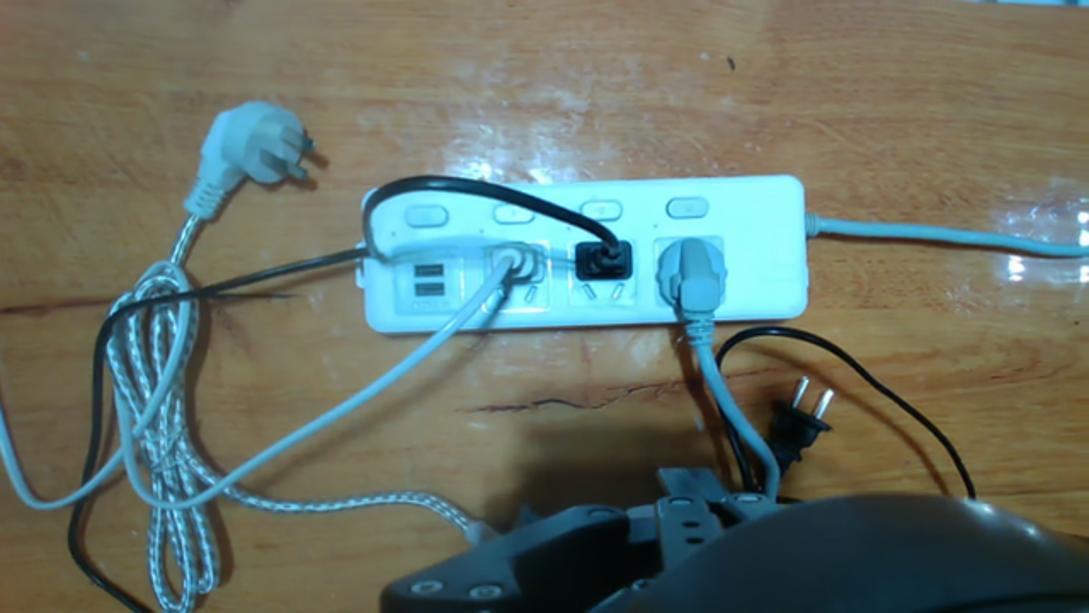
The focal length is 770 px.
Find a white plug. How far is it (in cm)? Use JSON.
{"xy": [259, 142], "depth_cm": 36.7}
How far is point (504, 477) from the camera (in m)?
0.398
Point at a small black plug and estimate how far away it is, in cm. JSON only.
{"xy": [800, 426], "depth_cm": 38.7}
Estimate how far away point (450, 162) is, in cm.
40.0
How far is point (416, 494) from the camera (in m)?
0.390
